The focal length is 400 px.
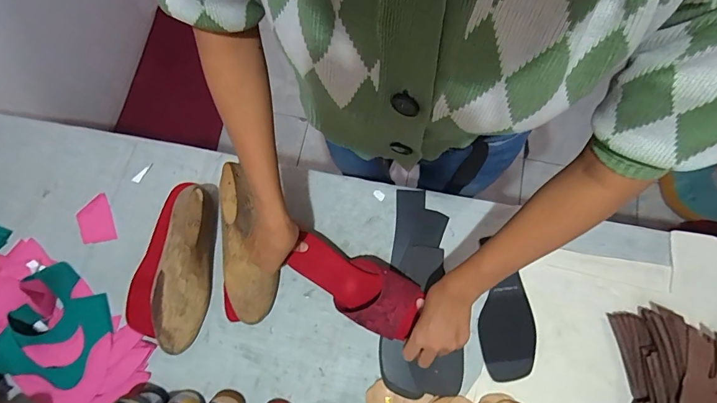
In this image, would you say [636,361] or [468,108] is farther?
[636,361]

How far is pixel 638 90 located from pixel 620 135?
0.133ft

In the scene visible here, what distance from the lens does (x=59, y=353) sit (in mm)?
581

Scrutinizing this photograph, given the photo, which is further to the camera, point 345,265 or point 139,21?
point 139,21

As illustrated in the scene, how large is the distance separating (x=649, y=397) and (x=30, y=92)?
1583 millimetres

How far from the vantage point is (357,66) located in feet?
0.936

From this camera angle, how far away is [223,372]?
59.5 centimetres

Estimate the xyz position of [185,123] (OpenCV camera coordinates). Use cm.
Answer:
(-62.9, -28.3, 145.5)

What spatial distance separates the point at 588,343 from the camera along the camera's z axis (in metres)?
0.587

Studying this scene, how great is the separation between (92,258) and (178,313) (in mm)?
185

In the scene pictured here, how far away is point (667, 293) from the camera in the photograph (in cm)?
59.3

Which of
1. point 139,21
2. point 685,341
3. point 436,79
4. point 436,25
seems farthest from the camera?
point 139,21

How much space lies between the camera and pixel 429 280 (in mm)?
611

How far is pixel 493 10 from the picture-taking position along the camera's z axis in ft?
0.740

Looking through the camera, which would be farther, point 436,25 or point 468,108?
point 468,108

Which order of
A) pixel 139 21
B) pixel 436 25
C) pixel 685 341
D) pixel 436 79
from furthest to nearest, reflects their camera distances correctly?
pixel 139 21 → pixel 685 341 → pixel 436 79 → pixel 436 25

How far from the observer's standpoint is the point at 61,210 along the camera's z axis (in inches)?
25.56

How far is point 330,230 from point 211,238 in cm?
18.2

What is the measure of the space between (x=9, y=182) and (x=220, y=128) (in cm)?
88.1

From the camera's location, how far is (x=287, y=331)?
1.971 ft

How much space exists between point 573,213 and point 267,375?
0.475m

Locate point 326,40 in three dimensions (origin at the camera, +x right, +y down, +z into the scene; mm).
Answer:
(-21, -104, 258)

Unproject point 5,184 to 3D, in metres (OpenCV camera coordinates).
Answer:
(-0.589, -0.029, 0.665)
